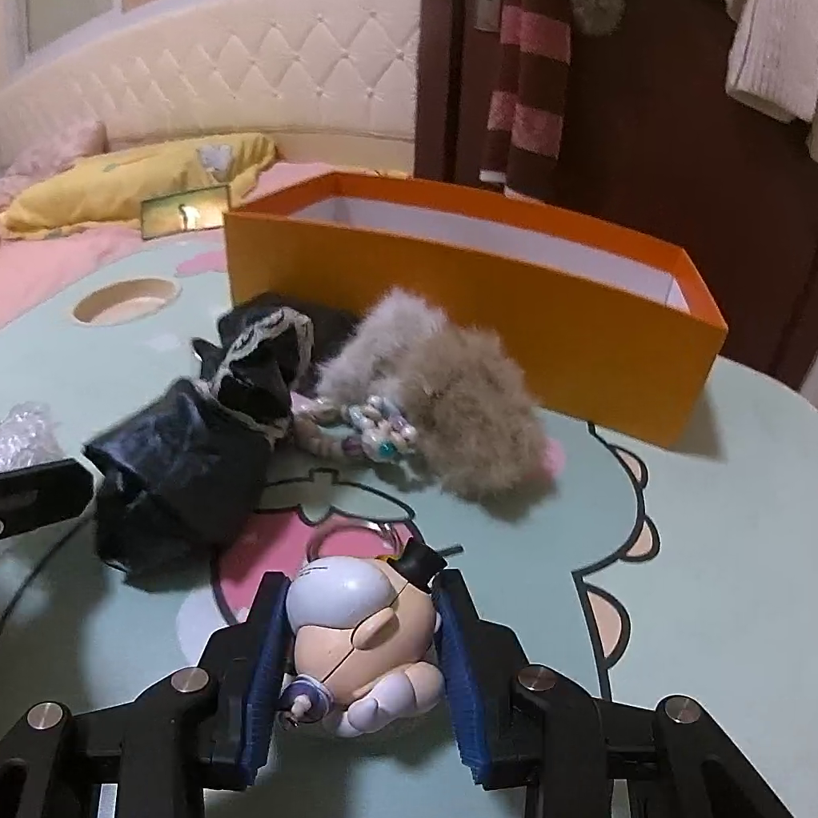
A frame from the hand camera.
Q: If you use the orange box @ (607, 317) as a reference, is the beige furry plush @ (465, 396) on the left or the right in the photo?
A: left
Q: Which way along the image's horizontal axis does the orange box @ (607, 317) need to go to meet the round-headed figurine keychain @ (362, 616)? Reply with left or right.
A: left
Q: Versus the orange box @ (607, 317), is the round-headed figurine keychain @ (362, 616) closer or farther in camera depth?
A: closer
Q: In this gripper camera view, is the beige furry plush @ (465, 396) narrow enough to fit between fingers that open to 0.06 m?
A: yes
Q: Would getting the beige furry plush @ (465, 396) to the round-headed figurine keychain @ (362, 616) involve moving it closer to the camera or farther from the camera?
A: closer
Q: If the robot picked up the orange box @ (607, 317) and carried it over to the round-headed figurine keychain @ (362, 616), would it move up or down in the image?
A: down
